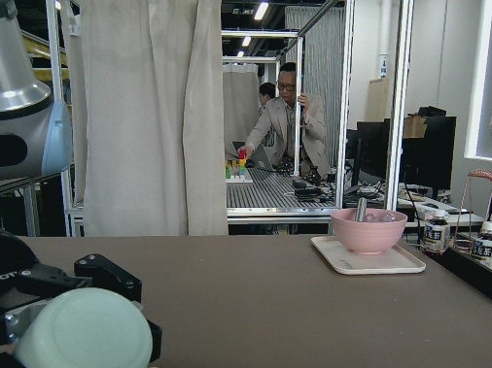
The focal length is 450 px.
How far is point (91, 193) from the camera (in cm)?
193.4
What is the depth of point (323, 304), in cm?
85.8
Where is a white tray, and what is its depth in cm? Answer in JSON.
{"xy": [395, 261], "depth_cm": 111.1}
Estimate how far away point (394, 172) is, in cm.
136.4
